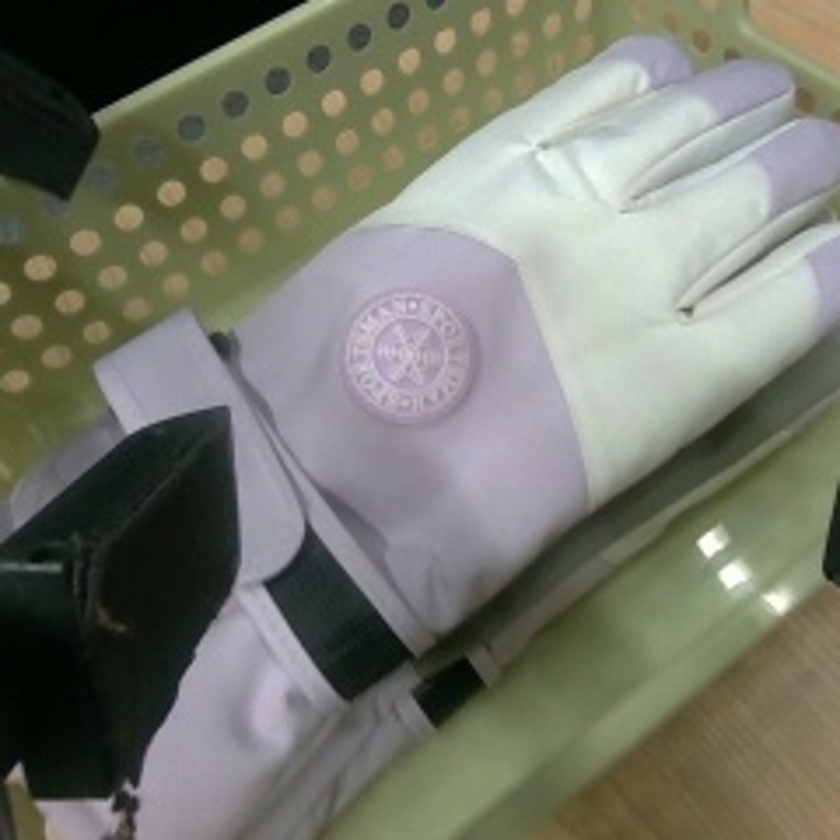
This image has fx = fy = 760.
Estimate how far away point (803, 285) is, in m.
0.174
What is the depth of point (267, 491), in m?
0.159
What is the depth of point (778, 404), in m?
0.201
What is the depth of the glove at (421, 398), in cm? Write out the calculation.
Actual size ≈ 8.8 cm
Opposite edges: (308, 263), (544, 544)
Size in pixels = √((544 − 308)² + (544 − 263)²) = 367 px
Distance from the camera = focal length × actual size ÷ size in pixels = 760 × 8.8 ÷ 367 = 18.2 cm
